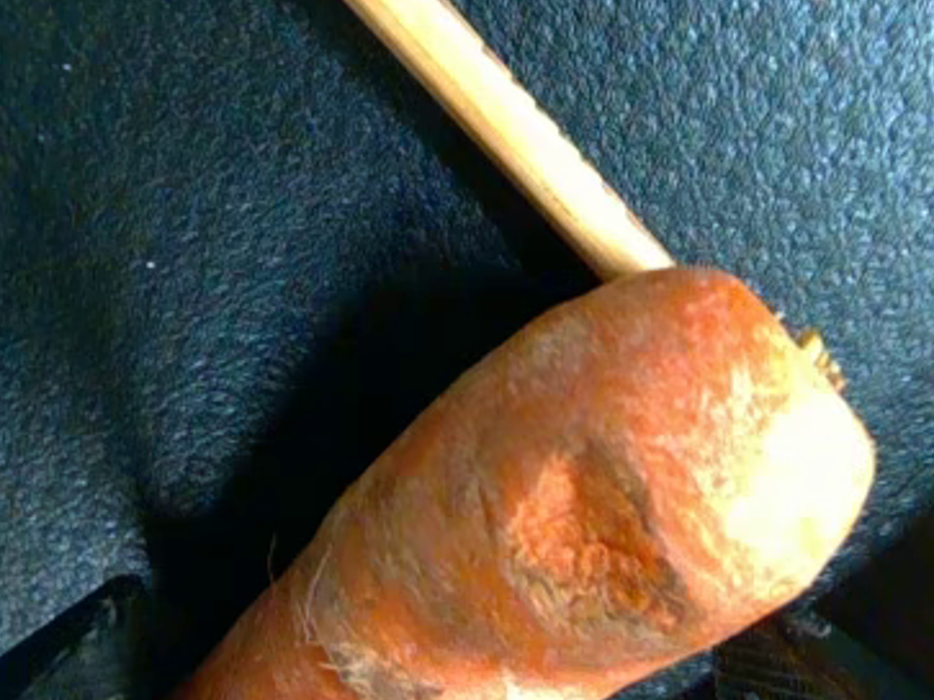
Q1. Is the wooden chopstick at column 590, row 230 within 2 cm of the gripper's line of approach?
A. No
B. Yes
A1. A

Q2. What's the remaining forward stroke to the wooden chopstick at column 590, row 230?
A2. 1.0 cm.

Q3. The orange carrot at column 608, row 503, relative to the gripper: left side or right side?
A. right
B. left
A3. A

